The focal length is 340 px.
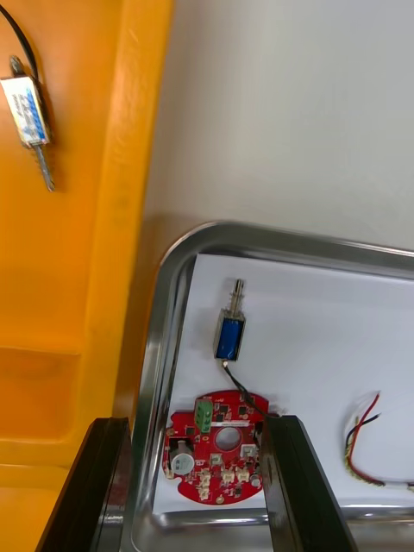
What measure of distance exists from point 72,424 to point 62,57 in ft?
0.583

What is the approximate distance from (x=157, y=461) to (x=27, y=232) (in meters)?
0.176

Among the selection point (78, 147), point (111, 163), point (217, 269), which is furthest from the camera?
point (217, 269)

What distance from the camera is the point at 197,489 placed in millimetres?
244

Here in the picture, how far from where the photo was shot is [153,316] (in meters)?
0.185

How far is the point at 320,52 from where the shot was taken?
0.185 meters

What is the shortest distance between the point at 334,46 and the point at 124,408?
253 millimetres

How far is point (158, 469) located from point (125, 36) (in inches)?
10.10

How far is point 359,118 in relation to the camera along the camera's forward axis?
0.198m

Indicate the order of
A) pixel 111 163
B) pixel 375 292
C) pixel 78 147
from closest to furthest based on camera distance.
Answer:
1. pixel 111 163
2. pixel 78 147
3. pixel 375 292

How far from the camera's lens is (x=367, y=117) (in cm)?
19.9

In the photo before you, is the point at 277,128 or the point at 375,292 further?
the point at 375,292

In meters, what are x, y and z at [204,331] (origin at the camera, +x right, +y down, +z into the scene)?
(0.004, 0.042, 0.222)

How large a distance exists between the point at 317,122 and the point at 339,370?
172mm

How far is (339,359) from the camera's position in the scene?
24.5cm

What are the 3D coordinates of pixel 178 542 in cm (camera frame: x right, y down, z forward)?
(-1.6, 20.7, 25.1)

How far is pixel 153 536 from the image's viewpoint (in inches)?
9.69

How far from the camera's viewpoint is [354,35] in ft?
0.606

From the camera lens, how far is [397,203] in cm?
21.8

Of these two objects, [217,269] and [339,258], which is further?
[217,269]

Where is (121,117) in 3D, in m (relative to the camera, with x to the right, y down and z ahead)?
(-0.028, -0.053, 0.120)

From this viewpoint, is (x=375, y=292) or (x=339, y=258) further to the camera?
(x=375, y=292)

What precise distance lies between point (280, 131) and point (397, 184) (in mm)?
86
